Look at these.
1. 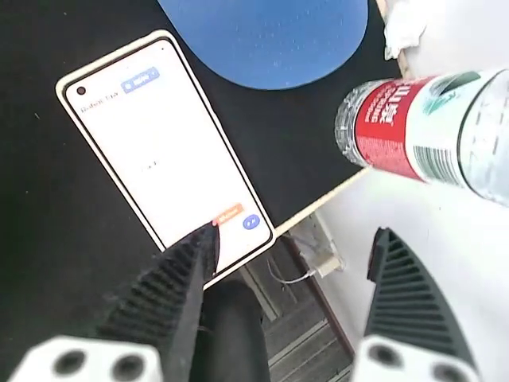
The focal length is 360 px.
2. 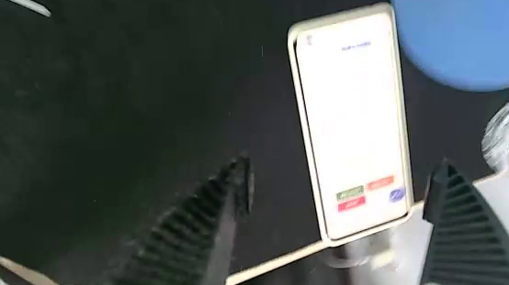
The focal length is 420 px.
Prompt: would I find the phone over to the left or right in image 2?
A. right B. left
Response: A

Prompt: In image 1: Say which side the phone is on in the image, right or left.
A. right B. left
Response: B

